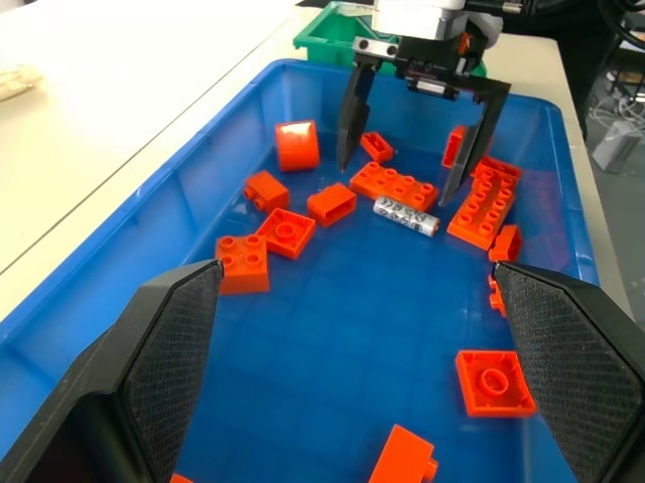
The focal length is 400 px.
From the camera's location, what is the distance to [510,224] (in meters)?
0.271

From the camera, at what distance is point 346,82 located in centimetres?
32.4

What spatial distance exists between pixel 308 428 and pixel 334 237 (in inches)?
4.77

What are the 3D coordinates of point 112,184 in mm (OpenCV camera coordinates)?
(-163, -47, 305)

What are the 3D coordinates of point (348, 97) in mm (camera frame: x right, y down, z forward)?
(17, -101, 269)

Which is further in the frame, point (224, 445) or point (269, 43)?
point (269, 43)

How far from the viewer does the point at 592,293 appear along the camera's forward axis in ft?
0.242

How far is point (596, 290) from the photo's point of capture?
75 millimetres

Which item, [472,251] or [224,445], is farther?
[472,251]

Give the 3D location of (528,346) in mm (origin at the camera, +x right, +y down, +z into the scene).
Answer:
(46, 23, 87)

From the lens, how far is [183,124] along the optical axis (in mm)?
366

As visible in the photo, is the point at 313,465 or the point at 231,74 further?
the point at 231,74

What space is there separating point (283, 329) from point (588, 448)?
6.48 inches

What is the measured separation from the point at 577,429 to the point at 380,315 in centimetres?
15.5

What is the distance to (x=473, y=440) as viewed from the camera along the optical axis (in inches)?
7.01

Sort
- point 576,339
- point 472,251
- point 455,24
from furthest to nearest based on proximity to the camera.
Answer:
point 472,251, point 455,24, point 576,339

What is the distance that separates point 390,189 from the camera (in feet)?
0.935

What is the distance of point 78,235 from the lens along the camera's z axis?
26.6cm

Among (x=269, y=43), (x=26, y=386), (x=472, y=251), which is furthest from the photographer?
(x=269, y=43)

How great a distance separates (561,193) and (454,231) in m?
0.068

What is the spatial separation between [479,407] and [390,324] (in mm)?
62

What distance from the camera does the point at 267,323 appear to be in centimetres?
21.8

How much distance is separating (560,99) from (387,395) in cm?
40.9
